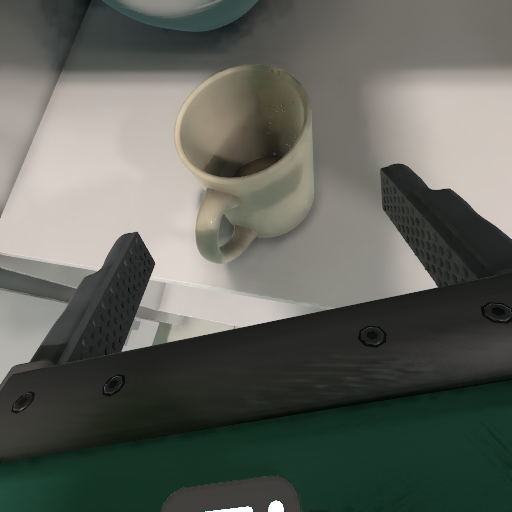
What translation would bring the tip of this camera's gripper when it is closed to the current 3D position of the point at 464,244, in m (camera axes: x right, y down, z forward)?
(0.055, 0.014, -0.063)

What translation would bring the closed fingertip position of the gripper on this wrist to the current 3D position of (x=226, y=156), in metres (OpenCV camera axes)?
(-0.024, -0.061, 0.105)

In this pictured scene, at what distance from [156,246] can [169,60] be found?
0.674 feet

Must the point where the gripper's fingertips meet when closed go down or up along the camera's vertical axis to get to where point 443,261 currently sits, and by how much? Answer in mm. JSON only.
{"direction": "down", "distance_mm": 18}

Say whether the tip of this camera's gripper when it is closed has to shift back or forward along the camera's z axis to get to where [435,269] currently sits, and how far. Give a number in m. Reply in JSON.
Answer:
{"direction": "back", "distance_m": 0.048}

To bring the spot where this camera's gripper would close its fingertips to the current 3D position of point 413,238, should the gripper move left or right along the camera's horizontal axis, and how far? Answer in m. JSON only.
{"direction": "right", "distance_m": 0.055}

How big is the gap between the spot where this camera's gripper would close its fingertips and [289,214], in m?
0.08

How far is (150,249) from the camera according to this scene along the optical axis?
284 millimetres

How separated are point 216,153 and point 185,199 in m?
0.06

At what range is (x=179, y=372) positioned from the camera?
0.06m

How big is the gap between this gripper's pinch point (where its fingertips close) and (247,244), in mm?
91

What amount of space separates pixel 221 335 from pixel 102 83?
38.6 cm

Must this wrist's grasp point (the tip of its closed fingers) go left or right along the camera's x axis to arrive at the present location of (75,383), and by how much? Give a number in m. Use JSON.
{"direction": "left", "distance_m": 0.038}

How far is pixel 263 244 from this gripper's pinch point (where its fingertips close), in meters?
0.11

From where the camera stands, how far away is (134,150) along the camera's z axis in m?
0.32

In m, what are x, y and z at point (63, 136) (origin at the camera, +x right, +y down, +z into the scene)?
(-0.201, -0.125, 0.345)

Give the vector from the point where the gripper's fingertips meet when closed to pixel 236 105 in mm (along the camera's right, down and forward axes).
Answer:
(-14, -85, 71)

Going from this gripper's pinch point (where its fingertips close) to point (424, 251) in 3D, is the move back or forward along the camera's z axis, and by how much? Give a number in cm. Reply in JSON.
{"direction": "back", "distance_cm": 4.2}

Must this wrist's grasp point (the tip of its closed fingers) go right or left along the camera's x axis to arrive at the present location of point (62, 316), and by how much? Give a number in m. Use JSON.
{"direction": "left", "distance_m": 0.067}

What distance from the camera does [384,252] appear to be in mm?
243
